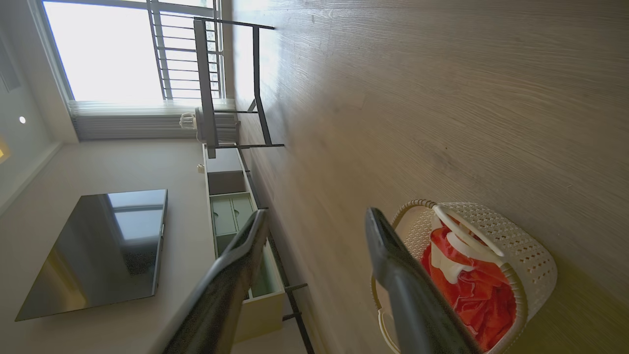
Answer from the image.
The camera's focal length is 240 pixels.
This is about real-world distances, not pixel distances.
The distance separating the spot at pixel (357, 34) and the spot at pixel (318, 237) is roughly 0.9 metres.
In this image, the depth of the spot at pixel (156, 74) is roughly 3.1 metres.
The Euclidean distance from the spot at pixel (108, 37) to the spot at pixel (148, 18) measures 0.5 metres.
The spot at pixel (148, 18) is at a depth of 2.8 metres.
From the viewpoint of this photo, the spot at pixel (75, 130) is 2.9 metres away.
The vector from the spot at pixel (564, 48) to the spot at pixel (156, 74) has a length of 3.8 metres.
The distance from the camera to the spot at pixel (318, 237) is 1.2 metres.
